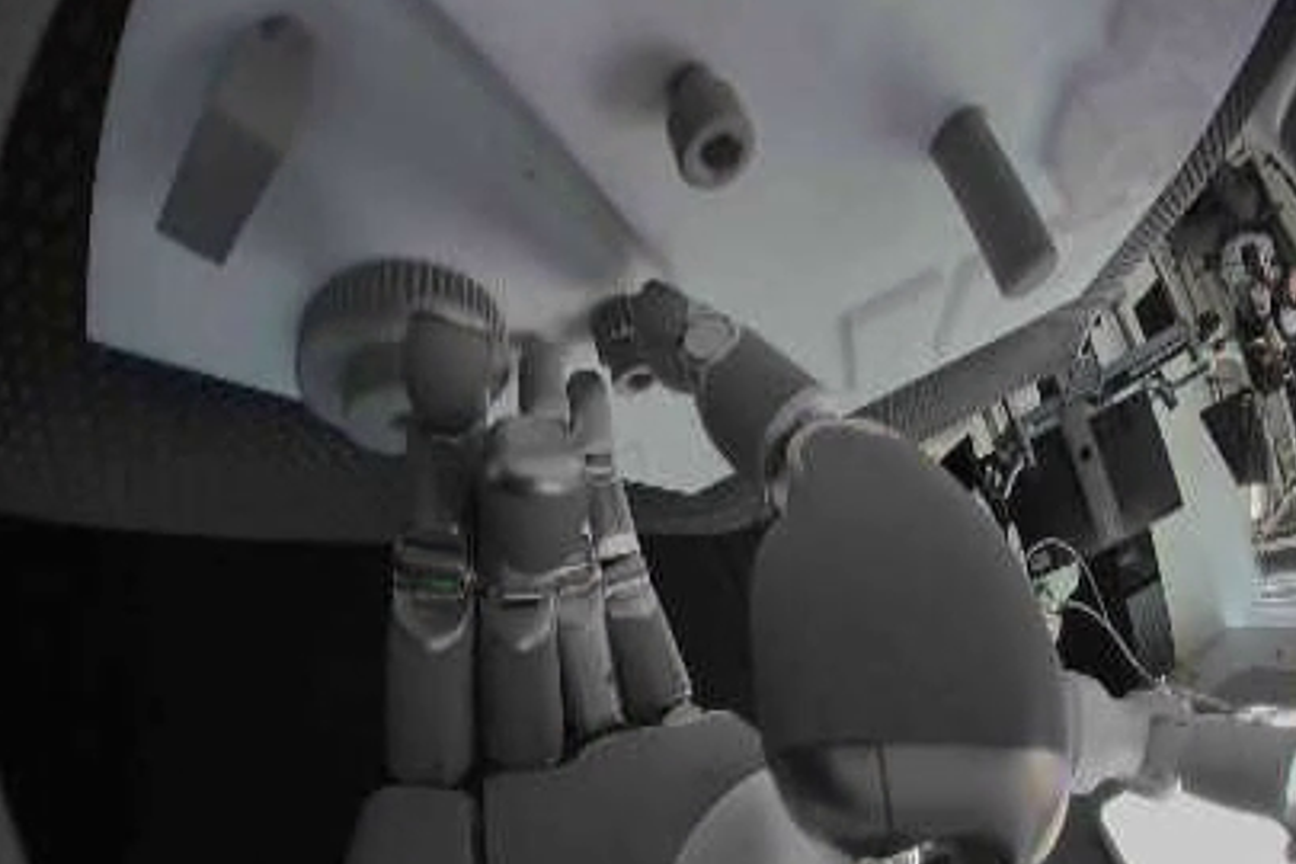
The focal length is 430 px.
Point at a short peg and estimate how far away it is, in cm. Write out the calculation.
Position in the image: (712, 123)
Edge pixels: (710, 68), (710, 190)
Size in the image = 190 - 68 = 122 px
Physical size ≈ 1.6 cm
Depth = focal length × physical size / size in the image = 430 × 1.6 / 122 = 5.6 cm
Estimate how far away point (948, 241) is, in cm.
15.4
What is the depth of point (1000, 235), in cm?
7.7
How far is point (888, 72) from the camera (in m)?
0.068
